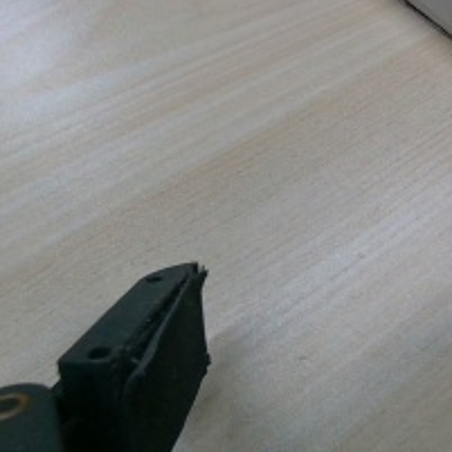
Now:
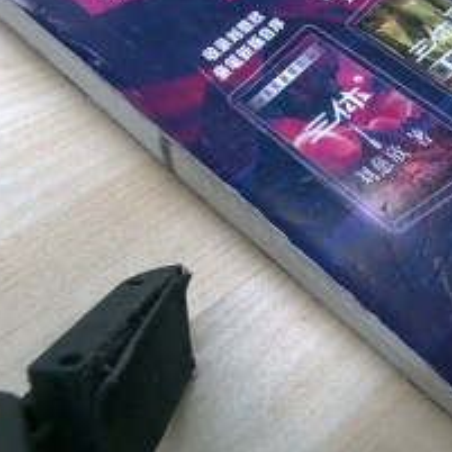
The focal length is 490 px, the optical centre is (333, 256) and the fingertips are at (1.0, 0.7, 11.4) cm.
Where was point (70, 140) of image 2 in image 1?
[378, 16]
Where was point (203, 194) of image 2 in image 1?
out of view
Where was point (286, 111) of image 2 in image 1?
out of view
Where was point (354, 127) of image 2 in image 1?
out of view
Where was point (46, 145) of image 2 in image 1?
[361, 19]
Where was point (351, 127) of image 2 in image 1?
out of view
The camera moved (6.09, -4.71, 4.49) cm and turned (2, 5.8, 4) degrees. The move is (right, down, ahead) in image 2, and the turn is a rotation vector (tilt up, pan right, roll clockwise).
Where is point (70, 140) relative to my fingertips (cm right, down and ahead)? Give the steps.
Same point in image 1: (378, 16)
Lens distortion: small
Corrected for the turn = (378, 16) rotated by (-2, -5.8, -4) degrees = (312, 37)
Parallax in x = 312 - 70 = 242 px
Pixels from centre = 312 - 333 = -21 px
Depth = (focal length * move right - pixels from centre * move ahead) / parallax = (490 * 6.09 - (-21) * 4.49) / 242 = (2984.1 - (-94.29)) / 242 = 3078.39 / 242 = 12.7 cm
Right of the camera = (x - centre x) * depth / focal length = (70 - 333) * 12.7 / 490 = -6.8 cm
Down from the camera = (y - centre y) * depth / focal length = (140 - 256) * 12.7 / 490 = -3.0 cm
Offset = (right, down, depth) - fingertips = (-6.8, -3.0, 12.7) - (1.0, 0.7, 11.4) = (-7.8, -3.7, 1.3) cm
Between the fingers? no
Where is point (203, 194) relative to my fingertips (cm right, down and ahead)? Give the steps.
Same point in image 1: out of view, so can't triangulate
Depth by eye ~ 12.1 cm
Right of the camera = (x - centre x) * depth / focal length = (203 - 333) * 12.1 / 490 = -3.2 cm
Down from the camera = (y - centre y) * depth / focal length = (194 - 256) * 12.1 / 490 = -1.5 cm
Offset = (right, down, depth) - fingertips = (-3.2, -1.5, 12.1) - (1.0, 0.7, 11.4) = (-4.2, -2.2, 0.7) cm
Between the fingers? no
